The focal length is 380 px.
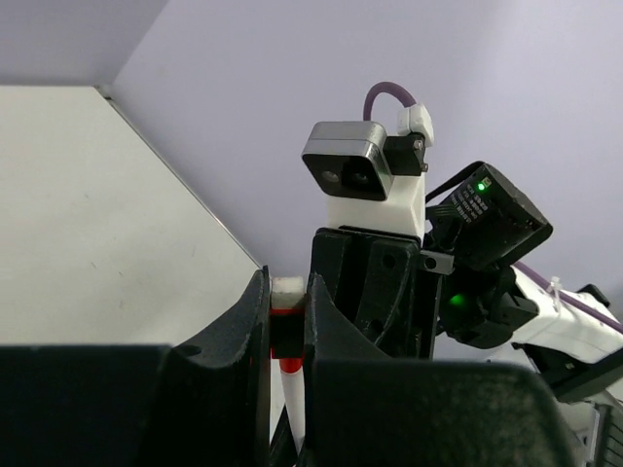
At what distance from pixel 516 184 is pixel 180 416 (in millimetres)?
760

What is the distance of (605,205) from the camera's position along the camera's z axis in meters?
0.66

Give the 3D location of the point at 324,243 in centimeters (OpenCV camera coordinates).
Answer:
(0.8, 0.4, 20.6)

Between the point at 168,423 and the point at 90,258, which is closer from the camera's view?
the point at 168,423

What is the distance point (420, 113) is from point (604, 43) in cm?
59.9

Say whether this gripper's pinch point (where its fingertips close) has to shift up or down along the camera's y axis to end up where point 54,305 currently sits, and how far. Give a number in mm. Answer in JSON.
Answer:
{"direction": "down", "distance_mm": 60}

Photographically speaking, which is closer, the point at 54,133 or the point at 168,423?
the point at 168,423

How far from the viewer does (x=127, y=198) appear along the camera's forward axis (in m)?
0.61

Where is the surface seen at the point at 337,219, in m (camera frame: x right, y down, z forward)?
(0.016, -0.010, 0.227)

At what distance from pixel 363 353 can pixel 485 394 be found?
0.04 metres

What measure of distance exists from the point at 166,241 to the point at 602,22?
0.76m

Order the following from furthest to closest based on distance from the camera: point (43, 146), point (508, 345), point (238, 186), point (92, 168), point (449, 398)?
point (238, 186)
point (92, 168)
point (43, 146)
point (508, 345)
point (449, 398)

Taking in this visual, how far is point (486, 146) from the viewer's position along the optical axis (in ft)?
2.20

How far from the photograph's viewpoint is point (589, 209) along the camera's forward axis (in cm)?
67.0

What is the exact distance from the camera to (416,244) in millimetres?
198

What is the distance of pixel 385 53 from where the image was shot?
2.141 ft

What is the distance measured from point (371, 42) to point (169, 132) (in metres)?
0.44

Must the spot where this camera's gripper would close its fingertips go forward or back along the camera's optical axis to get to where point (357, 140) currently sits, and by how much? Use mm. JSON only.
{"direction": "forward", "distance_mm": 36}

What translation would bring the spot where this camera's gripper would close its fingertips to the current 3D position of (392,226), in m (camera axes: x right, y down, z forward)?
(0.051, -0.023, 0.060)

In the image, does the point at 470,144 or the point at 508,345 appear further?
the point at 470,144

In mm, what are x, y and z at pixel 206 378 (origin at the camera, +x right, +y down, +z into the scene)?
(-11, 16, 41)

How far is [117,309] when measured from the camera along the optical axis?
48.3 cm

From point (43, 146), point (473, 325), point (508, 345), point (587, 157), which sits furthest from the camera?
point (587, 157)

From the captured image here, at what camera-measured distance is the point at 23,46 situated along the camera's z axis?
0.55 m

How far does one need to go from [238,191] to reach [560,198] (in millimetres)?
612

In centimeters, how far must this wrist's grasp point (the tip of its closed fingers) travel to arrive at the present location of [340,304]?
5.7

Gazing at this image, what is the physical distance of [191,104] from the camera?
75.7cm
